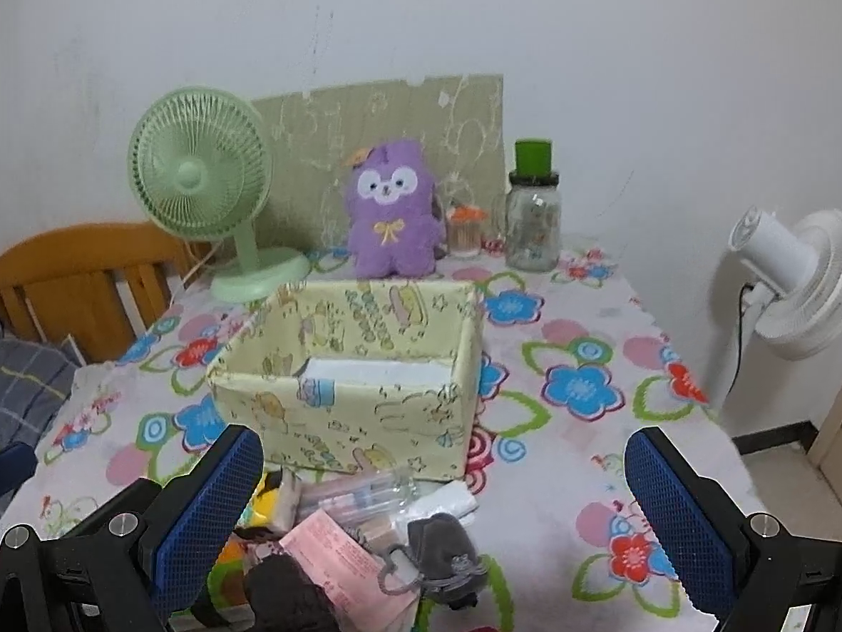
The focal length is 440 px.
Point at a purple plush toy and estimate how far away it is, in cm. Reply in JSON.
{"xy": [396, 232], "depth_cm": 61.2}
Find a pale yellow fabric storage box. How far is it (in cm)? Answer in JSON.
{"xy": [341, 426], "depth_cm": 29.4}
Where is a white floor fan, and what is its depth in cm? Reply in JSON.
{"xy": [812, 268], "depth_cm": 54.1}
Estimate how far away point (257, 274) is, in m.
0.640
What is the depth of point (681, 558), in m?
0.072
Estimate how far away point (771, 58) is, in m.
0.556
